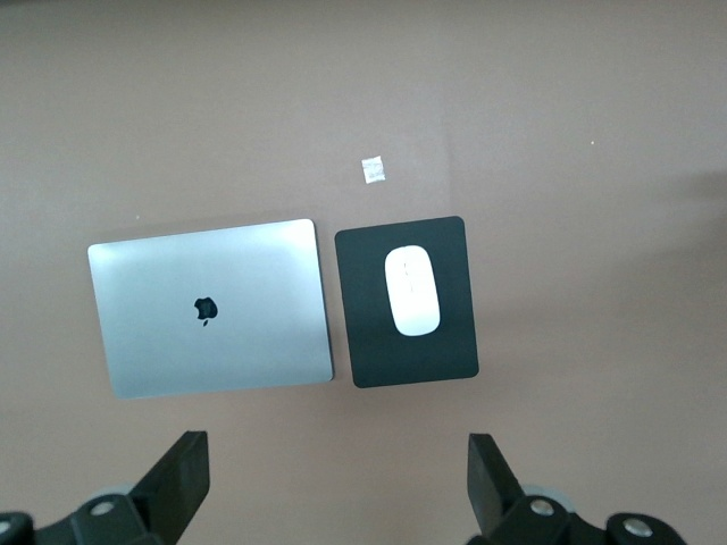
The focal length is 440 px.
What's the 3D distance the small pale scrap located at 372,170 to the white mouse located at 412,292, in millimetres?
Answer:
161 millimeters
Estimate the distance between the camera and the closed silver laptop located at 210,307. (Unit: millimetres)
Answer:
573 millimeters
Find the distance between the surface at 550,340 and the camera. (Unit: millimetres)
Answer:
558 millimeters
